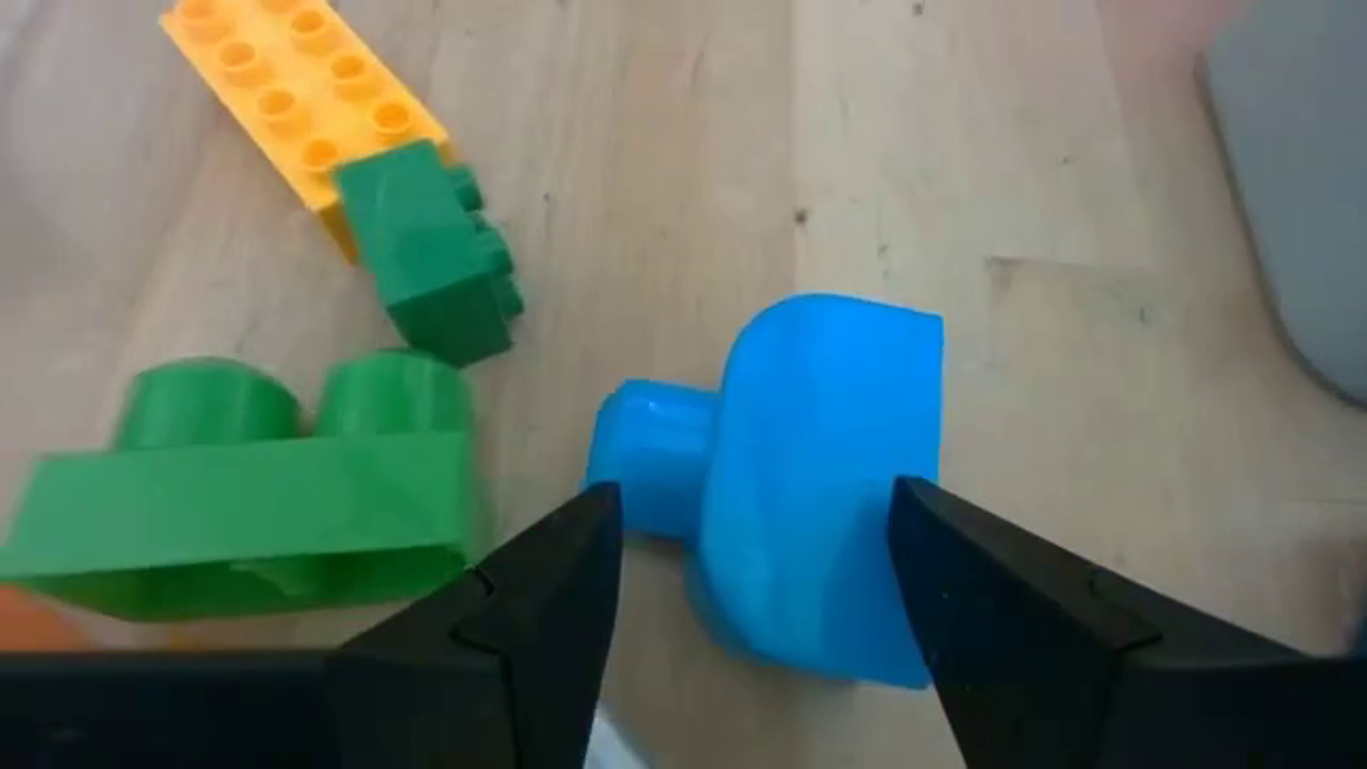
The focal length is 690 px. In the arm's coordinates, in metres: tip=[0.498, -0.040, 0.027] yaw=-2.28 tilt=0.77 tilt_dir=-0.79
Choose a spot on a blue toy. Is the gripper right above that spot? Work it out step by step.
Blue toy: pixel (821, 503)
Spot straight below the gripper: (753, 504)
Gap right in the image: about 0.008 m
Gap up in the image: about -0.002 m
Image right, in the arm's axes = (cos(yaw), sin(yaw)) = (cos(-2.28), sin(-2.28)) = (-0.651, -0.759)
Image up, in the arm's axes = (-sin(yaw), cos(yaw)) = (0.759, -0.651)
Move = gap right * image right + gap up * image up = 0.008 * (-0.651, -0.759) + (-0.002) * (0.759, -0.651) = (-0.007, -0.005) m
New position = tip + move = (0.498, -0.040) + (-0.007, -0.005) = (0.491, -0.045) m
Distance to move = sqrt((-0.007)^2 + (-0.005)^2) = 0.009 m
Lined up (within 0.02 m)? 0.009 < 0.02, so yes
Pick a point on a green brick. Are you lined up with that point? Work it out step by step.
Green brick: pixel (236, 481)
Spot straight below the gripper: (753, 504)
Gap right in the image: about -0.071 m
Gap up in the image: about -0.002 m
Image right, in the arm's axes = (cos(yaw), sin(yaw)) = (cos(-2.28), sin(-2.28)) = (-0.651, -0.759)
Image up, in the arm's axes = (-sin(yaw), cos(yaw)) = (0.759, -0.651)
Move = gap right * image right + gap up * image up = -0.071 * (-0.651, -0.759) + (-0.002) * (0.759, -0.651) = (0.045, 0.055) m
New position = tip + move = (0.498, -0.040) + (0.045, 0.055) = (0.543, 0.015) m
Distance to move = sqrt(0.045^2 + 0.055^2) = 0.071 m
Lined up (within 0.02 m)? 0.071 >= 0.02, so no
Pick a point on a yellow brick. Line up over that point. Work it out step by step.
Yellow brick: pixel (300, 88)
Spot straight below the gripper: (753, 504)
Gap right in the image: about -0.082 m
Gap up in the image: about 0.073 m
Image right, in the arm's axes = (cos(yaw), sin(yaw)) = (cos(-2.28), sin(-2.28)) = (-0.651, -0.759)
Image up, in the arm's axes = (-sin(yaw), cos(yaw)) = (0.759, -0.651)
Move = gap right * image right + gap up * image up = -0.082 * (-0.651, -0.759) + 0.073 * (0.759, -0.651) = (0.109, 0.015) m
New position = tip + move = (0.498, -0.040) + (0.109, 0.015) = (0.607, -0.025) m
Distance to move = sqrt(0.109^2 + 0.015^2) = 0.110 m
Lined up to begin with (within 0.02 m)? 0.110 >= 0.02, so no
